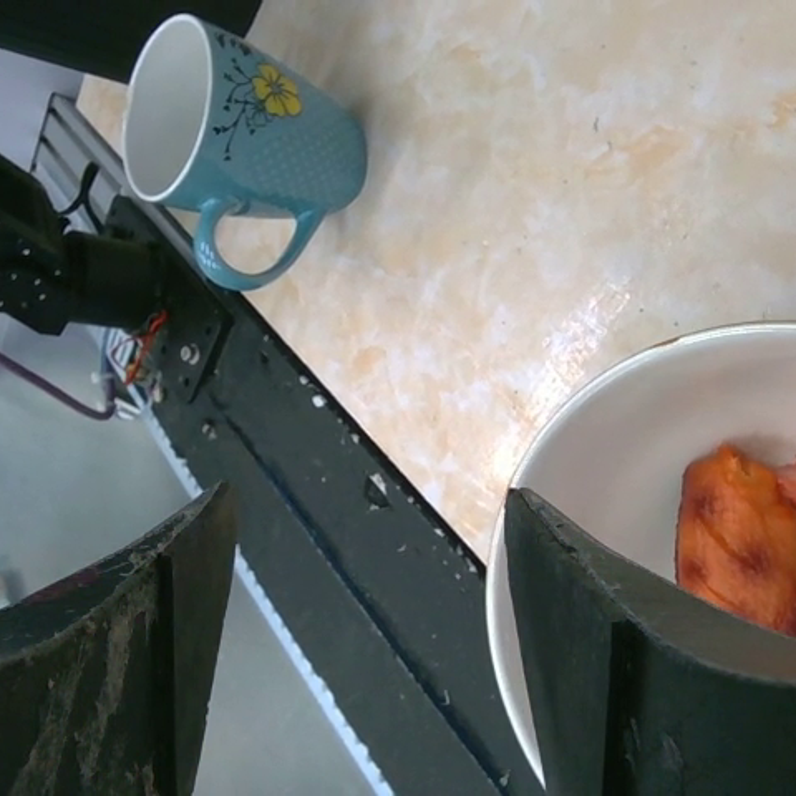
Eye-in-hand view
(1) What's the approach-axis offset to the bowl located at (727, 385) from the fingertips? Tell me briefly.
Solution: 5.3 cm.
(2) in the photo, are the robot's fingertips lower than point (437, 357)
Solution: Yes.
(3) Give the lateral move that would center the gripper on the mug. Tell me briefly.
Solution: Approximately 5.8 cm to the left.
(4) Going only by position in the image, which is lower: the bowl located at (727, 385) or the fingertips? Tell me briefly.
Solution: The fingertips are lower in the image.
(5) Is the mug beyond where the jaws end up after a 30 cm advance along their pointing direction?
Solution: no
